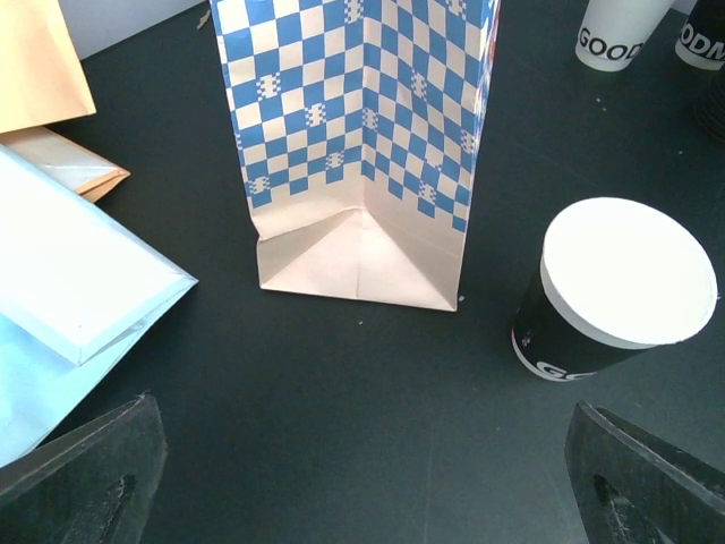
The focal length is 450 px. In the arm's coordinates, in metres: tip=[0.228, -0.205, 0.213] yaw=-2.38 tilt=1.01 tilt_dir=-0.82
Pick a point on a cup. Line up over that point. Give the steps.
Cup: pixel (623, 286)
Spot straight below the gripper: (364, 508)
Gap right in the image ≈ 0.133 m
Gap up in the image ≈ 0.093 m
Image right, in the arm's axes = (cos(yaw), sin(yaw)) = (cos(-2.38), sin(-2.38)) = (-0.724, -0.690)
Image up, in the arm's axes = (-sin(yaw), cos(yaw)) = (0.690, -0.724)
Move = gap right × image right + gap up × image up = 0.133 × (-0.724, -0.690) + 0.093 × (0.690, -0.724) = (-0.032, -0.159) m
Goal = tip + move = (0.228, -0.205) + (-0.032, -0.159) = (0.196, -0.364) m
Distance to move = √((-0.032)² + (-0.159)²) = 0.162 m
Lined up before the move (within 0.02 m)? 0.162 ≥ 0.02, so no
